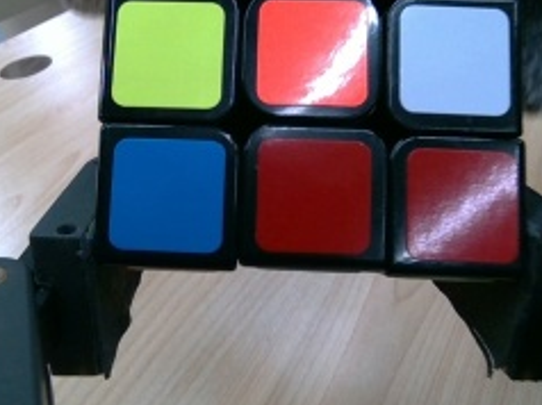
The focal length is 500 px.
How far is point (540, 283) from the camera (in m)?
0.07
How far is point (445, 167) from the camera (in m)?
0.07
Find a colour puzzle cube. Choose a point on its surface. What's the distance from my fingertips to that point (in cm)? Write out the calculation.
Where the fingertips would meet: at (278, 184), depth ≈ 11.2 cm
Colour puzzle cube: at (313, 146), depth ≈ 7.1 cm
Forward = object depth − fingertip depth = 7.1 − 11.2 = -4.1 cm
Right of the fingertips ≈ 0.2 cm
Down from the fingertips ≈ -0.6 cm
Total distance = √(forward² + right² + down²) = √((-4.1)² + 0.2² + (-0.6)²) = 4.1 cm
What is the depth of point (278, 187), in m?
0.07
